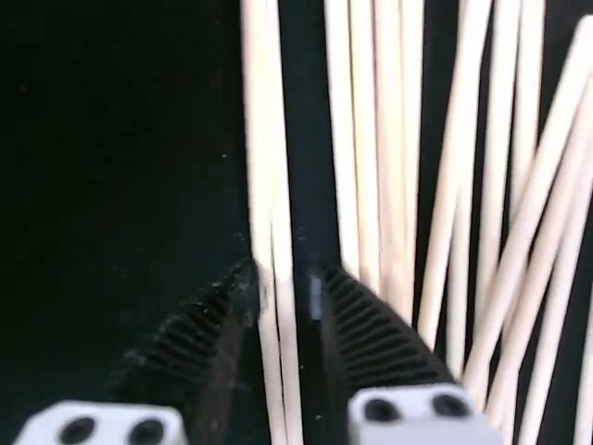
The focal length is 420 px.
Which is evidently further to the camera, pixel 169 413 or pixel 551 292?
pixel 551 292

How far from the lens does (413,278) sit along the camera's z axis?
132 millimetres

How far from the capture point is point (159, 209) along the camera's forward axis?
0.12 meters

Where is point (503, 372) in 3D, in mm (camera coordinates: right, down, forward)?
(72, 53, 144)

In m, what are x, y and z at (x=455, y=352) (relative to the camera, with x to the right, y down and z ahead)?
(0.055, 0.046, 0.142)

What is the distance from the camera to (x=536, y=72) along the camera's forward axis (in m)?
0.11

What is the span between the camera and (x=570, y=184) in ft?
0.41

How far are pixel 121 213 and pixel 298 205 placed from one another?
0.05 metres

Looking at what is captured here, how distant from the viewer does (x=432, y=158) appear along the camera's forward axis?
0.12 m

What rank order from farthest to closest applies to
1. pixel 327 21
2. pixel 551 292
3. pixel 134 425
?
pixel 551 292 > pixel 327 21 > pixel 134 425

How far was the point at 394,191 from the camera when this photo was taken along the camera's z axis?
121 mm

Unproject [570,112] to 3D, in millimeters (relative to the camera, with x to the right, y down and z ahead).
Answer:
(78, -29, 117)

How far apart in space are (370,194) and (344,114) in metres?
0.02

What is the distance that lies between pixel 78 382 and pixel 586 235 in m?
0.17

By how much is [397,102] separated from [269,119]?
3.5 cm

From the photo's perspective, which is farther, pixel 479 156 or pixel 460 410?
pixel 479 156

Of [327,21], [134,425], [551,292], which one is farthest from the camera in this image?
[551,292]

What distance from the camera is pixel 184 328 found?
0.10m

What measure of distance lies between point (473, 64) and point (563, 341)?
0.335ft

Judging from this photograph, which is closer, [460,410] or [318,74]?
[460,410]

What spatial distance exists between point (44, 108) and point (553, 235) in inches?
5.90

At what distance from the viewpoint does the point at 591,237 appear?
133 millimetres

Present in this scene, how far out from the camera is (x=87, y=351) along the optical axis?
13.2 centimetres
